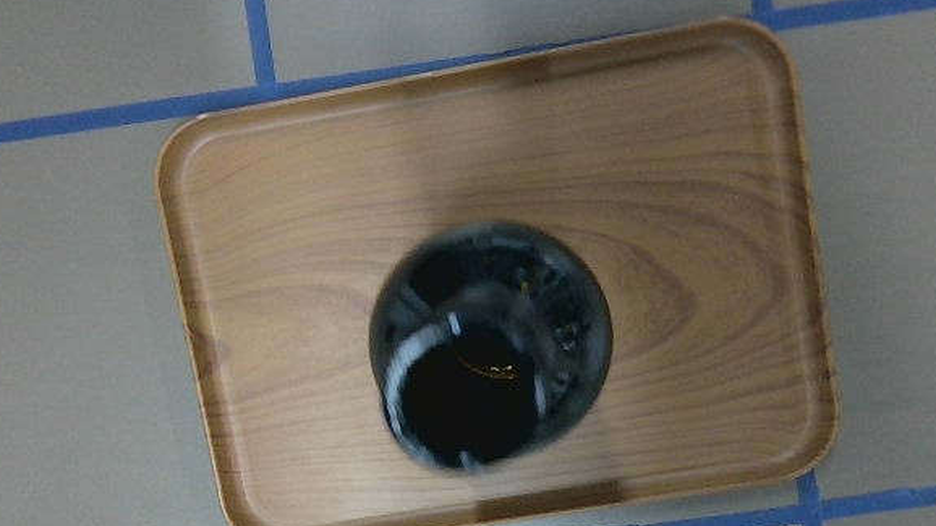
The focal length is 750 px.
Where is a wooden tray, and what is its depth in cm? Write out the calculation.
Location: (646, 148)
Endpoints: (189, 344), (814, 239)
Apparent size = sqrt((814 - 189)^2 + (344 - 239)^2) = 634 px
Physical size ≈ 31.4 cm
Distance = focal length * physical size / apparent size = 750 * 31.4 / 634 = 37.1 cm
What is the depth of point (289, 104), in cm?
36.9
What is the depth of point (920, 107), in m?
0.36
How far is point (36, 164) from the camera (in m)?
0.38
